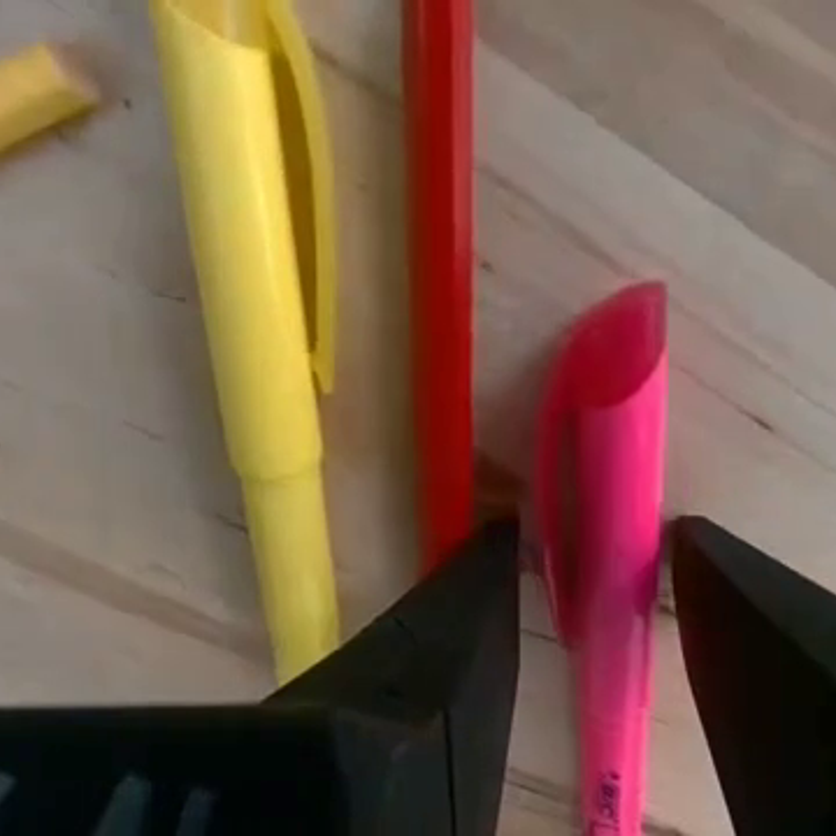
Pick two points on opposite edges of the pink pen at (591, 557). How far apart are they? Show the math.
Physical size ≈ 1.5 cm
Edge pixels: (542, 555), (656, 561)
Apparent size = sqrt((656 - 542)^2 + (561 - 555)^2) = 114 px
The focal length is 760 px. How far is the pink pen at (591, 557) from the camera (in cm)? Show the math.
Depth = focal length * physical size / apparent size = 760 * 1.5 / 114 = 10.0 cm
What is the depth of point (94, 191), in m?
0.09
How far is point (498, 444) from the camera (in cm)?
10.3
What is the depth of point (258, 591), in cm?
11.0
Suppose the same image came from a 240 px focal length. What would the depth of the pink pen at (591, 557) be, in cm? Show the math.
Depth = focal length * physical size / apparent size = 240 * 1.5 / 114 = 3.2 cm
